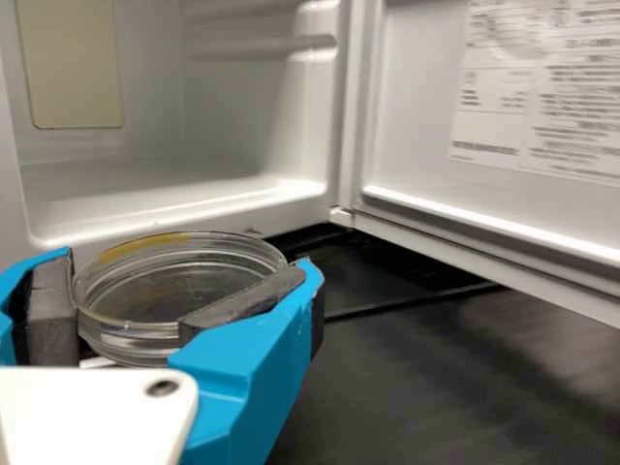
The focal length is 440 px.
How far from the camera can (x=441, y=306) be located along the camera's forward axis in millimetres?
348

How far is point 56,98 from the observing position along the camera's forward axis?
1.597ft

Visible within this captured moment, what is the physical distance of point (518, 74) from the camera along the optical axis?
27.3 centimetres

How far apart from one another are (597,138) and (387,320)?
176mm

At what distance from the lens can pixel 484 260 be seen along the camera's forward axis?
314mm

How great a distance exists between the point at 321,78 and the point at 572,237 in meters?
0.254

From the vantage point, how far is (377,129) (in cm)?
38.4

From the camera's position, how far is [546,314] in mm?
340

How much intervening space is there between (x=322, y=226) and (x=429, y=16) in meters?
0.216

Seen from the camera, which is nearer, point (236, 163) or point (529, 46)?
point (529, 46)

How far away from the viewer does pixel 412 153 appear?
14.00 inches

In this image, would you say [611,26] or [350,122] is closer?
[611,26]

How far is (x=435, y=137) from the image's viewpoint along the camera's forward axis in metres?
0.333

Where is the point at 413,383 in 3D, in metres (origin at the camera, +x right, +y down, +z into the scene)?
(0.063, 0.090, 0.257)

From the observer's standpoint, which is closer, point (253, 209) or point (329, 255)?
point (253, 209)

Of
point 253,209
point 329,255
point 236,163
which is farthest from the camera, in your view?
point 236,163

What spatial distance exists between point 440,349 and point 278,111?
11.45 inches

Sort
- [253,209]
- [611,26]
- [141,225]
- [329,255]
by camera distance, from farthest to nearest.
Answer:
[329,255], [253,209], [141,225], [611,26]

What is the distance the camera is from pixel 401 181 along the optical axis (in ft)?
1.216

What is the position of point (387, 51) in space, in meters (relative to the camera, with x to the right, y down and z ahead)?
(0.067, -0.146, 0.359)

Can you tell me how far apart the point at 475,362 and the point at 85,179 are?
1.245 ft

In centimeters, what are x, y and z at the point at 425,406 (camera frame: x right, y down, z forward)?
(6.5, 9.6, 23.9)

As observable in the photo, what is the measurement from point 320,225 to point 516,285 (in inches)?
8.21
